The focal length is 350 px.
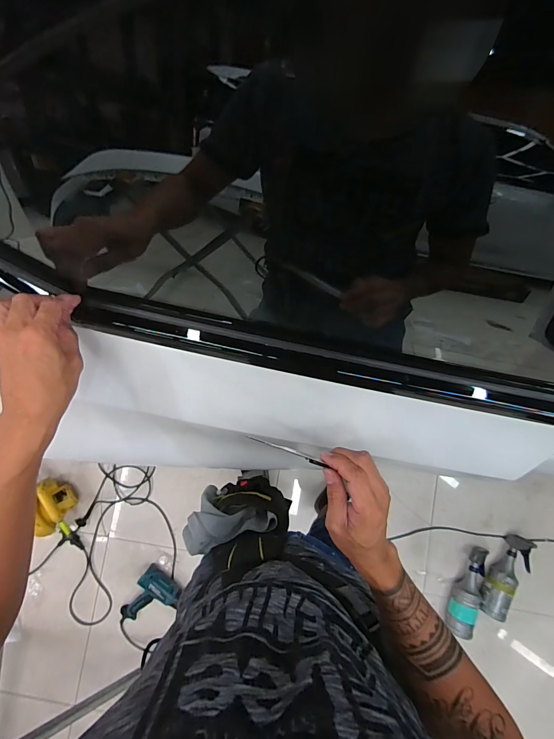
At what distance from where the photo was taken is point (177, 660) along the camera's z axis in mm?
284

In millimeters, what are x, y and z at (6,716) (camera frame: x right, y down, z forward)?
(-982, 1257, 1266)

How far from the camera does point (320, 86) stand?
1.430 feet

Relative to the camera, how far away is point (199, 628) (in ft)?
1.04

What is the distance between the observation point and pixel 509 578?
4.262 ft

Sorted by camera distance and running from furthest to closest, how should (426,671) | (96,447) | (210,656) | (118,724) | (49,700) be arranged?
(49,700) → (96,447) → (426,671) → (210,656) → (118,724)

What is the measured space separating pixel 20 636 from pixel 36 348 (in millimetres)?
1617

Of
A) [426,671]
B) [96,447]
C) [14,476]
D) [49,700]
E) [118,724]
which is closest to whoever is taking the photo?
[118,724]

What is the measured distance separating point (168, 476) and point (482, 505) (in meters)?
1.24

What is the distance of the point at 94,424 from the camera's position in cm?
50.0

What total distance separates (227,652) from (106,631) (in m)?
1.43

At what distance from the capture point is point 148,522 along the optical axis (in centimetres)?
136.0

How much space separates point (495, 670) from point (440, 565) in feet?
1.57

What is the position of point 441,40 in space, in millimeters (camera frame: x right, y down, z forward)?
(180, -361, 383)

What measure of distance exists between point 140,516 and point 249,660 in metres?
1.25

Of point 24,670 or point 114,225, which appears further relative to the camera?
point 24,670

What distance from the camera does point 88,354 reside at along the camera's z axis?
1.345 feet

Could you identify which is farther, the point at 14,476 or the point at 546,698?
the point at 546,698

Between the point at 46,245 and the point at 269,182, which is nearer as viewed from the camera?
the point at 46,245

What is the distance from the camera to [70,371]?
0.34m

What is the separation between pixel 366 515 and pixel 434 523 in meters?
1.28

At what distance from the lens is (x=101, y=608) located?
52.73 inches

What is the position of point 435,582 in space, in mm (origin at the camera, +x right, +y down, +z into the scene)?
(608, 816, 1336)
